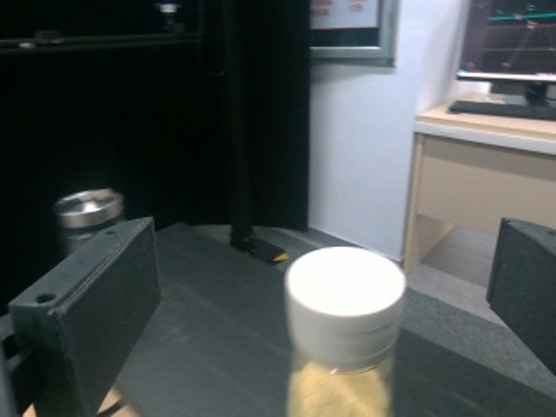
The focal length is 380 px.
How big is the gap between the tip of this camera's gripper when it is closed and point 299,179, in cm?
182.5

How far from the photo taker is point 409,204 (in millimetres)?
1697

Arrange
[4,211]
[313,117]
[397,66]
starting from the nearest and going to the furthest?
[4,211] < [397,66] < [313,117]

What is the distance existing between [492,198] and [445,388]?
125.0 centimetres

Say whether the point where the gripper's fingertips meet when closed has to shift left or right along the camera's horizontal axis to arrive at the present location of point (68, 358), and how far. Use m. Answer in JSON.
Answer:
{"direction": "left", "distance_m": 0.047}

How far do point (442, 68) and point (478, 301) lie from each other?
3.436ft

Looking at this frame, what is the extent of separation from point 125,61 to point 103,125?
0.813 ft

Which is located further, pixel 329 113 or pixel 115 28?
pixel 329 113

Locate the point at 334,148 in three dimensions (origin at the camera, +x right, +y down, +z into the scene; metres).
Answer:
(0.286, -0.301, 1.893)

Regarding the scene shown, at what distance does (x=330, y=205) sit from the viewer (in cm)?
202.7

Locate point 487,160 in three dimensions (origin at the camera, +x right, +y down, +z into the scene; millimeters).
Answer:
(810, -185, 1429)

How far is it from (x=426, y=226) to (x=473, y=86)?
740mm

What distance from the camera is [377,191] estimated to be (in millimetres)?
1799

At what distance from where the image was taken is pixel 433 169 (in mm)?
1591

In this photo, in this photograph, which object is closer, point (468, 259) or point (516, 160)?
point (516, 160)

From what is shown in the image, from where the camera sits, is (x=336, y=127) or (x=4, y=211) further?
(x=336, y=127)

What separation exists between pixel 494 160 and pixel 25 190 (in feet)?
5.424

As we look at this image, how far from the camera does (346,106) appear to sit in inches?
69.45

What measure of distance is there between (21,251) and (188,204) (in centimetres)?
65.2

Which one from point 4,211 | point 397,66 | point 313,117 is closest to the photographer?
point 4,211

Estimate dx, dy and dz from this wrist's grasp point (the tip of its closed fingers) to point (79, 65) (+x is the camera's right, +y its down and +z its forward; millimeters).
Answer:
(-670, -482, 1153)

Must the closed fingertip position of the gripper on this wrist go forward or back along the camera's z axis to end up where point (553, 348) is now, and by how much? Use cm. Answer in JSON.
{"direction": "back", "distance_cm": 3.5}

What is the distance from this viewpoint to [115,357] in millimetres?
77

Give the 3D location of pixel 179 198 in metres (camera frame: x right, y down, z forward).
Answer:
(-0.430, -0.042, 1.677)

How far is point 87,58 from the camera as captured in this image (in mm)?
1282

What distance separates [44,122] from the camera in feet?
4.033

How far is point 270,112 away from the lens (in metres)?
1.753
